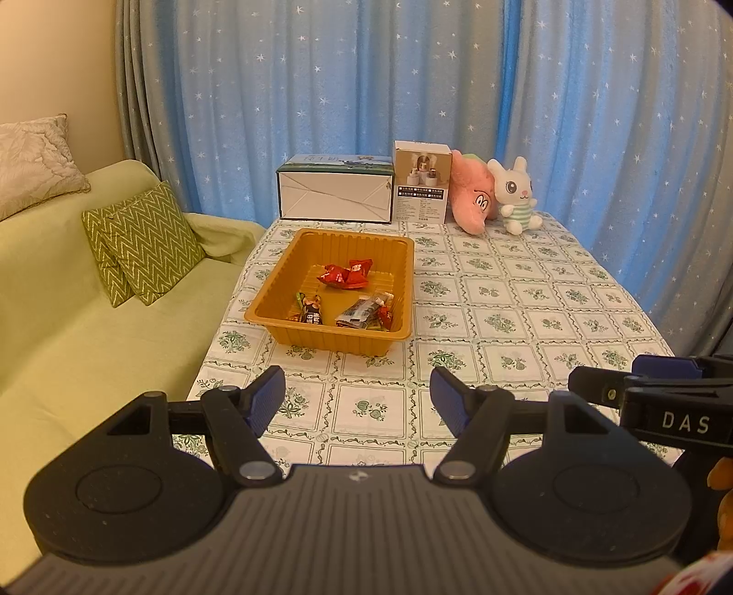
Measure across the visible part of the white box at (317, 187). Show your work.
Actual span: about 27.2 cm
Opposite edges: (277, 186), (393, 190)
Apparent span = sqrt((393 - 277)^2 + (190 - 186)^2) = 116 px
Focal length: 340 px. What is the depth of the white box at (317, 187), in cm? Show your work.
Distance from the camera = focal length * actual span / apparent span = 340 * 27.2 / 116 = 79.7 cm
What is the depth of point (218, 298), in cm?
111.4
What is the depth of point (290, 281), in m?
0.55
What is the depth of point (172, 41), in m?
0.99
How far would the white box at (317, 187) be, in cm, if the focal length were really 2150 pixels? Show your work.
Distance from the camera = focal length * actual span / apparent span = 2150 * 27.2 / 116 = 504.1 cm
